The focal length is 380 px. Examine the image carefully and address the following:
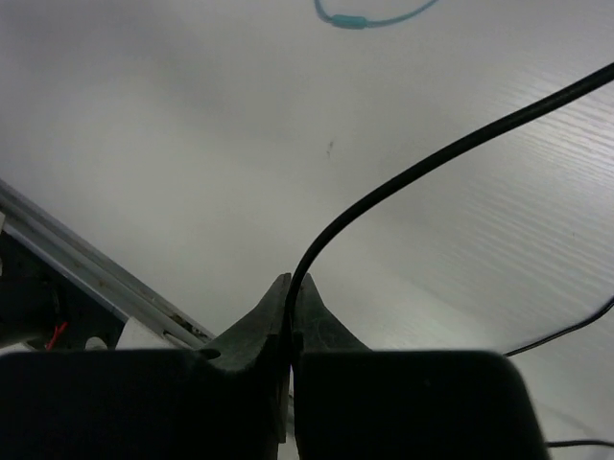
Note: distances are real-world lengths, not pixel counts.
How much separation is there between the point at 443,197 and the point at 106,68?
330mm

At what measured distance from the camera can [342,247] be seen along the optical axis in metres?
0.28

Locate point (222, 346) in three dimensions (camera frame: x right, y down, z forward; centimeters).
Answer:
(-1.8, 2.3, 7.8)

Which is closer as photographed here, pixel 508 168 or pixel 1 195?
pixel 508 168

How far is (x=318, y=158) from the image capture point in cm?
28.8

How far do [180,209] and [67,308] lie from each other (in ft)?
0.58

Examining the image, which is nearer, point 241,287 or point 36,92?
point 241,287

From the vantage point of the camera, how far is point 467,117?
250 mm

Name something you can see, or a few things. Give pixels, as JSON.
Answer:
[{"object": "cable", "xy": [433, 158]}]

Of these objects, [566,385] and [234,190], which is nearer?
[566,385]

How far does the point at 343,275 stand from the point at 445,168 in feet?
0.34

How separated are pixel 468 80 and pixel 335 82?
92 mm

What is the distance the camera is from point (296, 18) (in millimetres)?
288

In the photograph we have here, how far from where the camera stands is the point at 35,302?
360 millimetres

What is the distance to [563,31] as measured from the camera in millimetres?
228

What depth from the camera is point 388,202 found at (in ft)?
0.89

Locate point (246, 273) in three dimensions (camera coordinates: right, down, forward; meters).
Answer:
(-0.052, 0.034, 0.315)

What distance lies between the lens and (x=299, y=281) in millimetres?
130
